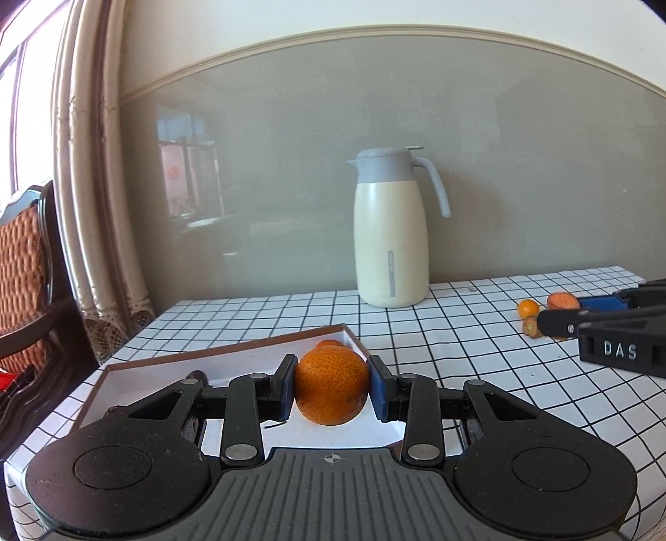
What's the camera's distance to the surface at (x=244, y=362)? 38.3 cm
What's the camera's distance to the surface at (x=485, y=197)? 59.4 cm
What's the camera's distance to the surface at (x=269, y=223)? 65.3 cm
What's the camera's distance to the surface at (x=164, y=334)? 53.0 cm
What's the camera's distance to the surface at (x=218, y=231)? 66.8 cm
